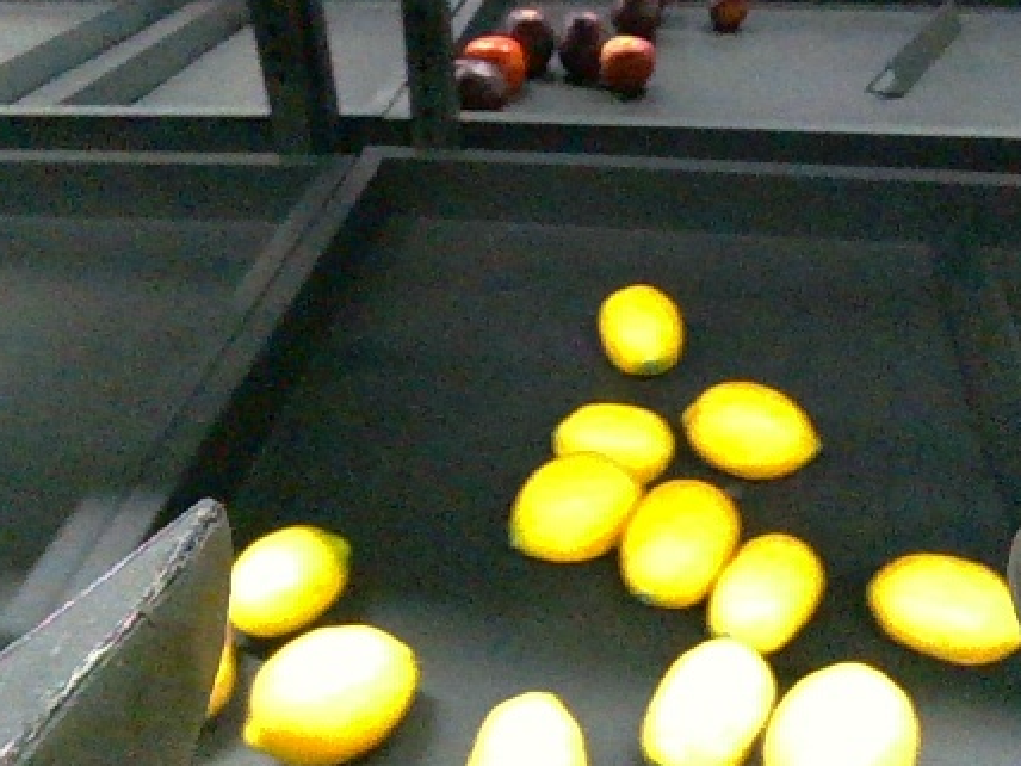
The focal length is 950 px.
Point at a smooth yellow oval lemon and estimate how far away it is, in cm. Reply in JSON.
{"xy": [745, 425], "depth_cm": 65.1}
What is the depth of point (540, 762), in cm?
43.2
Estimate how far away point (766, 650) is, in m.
0.518
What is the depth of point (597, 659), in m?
0.538
